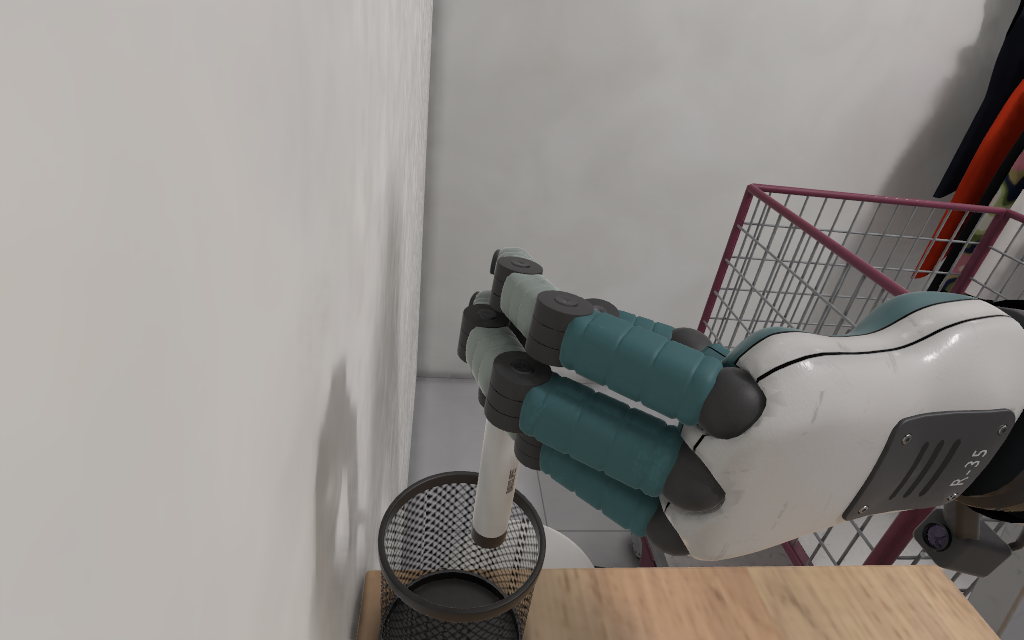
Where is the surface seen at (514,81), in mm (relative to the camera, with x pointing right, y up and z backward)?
(6, 594, -1383)

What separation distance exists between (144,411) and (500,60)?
1.439 m

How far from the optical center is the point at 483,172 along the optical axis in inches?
58.85

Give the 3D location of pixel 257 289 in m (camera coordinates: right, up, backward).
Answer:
(-0.050, 0.006, -0.109)

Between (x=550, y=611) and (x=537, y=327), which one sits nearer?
(x=537, y=327)

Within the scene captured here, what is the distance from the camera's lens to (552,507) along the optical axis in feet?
4.693

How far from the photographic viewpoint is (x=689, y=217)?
162.2cm

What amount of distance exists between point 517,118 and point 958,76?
3.893 feet

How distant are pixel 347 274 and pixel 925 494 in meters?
0.203

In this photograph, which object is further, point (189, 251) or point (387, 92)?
point (387, 92)

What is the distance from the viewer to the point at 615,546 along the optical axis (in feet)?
4.436

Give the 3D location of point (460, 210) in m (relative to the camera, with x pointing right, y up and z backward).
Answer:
(-0.143, 0.305, -1.544)

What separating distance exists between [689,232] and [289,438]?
164.1 centimetres

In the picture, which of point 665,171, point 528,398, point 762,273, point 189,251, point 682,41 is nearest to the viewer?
point 189,251

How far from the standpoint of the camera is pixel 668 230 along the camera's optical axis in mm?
1638

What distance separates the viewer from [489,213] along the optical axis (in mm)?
1557

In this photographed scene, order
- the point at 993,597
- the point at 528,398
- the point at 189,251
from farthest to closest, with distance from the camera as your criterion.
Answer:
the point at 993,597 → the point at 528,398 → the point at 189,251

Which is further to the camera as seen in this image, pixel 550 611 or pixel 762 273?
pixel 762 273

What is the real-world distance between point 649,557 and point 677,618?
3.069 ft

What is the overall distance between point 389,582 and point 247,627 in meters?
0.144

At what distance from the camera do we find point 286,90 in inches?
4.78

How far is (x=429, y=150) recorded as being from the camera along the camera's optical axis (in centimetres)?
145.1

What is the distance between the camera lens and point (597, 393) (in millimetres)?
142
